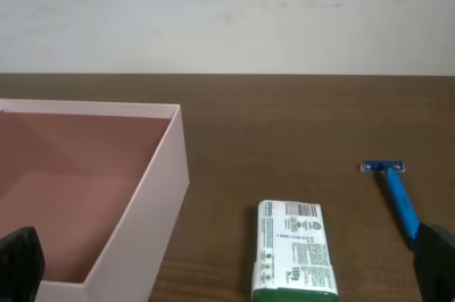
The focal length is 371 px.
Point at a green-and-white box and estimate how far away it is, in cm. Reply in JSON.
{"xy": [294, 256], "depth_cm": 26.4}
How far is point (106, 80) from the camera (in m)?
0.639
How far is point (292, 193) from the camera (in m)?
0.364
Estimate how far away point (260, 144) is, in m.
0.442
